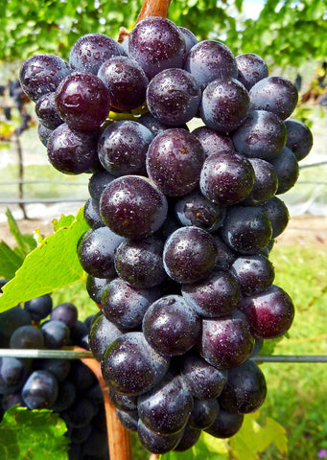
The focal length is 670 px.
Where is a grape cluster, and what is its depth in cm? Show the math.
Pixel: (177, 217)
Endpoints: (151, 17), (197, 439)
Size in the image = sqrt((197 - 151)^2 + (439 - 17)^2) = 424 px
Actual size ≈ 14.4 cm
Depth = focal length * actual size / size in the image = 670 * 14.4 / 424 = 22.8 cm
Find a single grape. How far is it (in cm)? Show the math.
Pixel: (175, 162)
Endpoints: (175, 128), (175, 195)
Size in the image = 195 - 128 = 67 px
Actual size ≈ 2.1 cm
Depth = focal length * actual size / size in the image = 670 * 2.1 / 67 = 21.0 cm
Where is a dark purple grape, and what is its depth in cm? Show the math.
Pixel: (133, 207)
Endpoints: (102, 195), (164, 218)
Size in the image = sqrt((164 - 102)^2 + (218 - 195)^2) = 66 px
Actual size ≈ 2.1 cm
Depth = focal length * actual size / size in the image = 670 * 2.1 / 66 = 21.3 cm
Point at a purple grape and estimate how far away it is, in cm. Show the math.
Pixel: (132, 365)
Endpoints: (103, 357), (165, 373)
Size in the image = sqrt((165 - 103)^2 + (373 - 357)^2) = 64 px
Actual size ≈ 2.2 cm
Depth = focal length * actual size / size in the image = 670 * 2.2 / 64 = 23.0 cm
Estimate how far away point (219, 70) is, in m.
0.23
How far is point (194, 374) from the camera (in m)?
0.23
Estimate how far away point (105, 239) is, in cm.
23.4
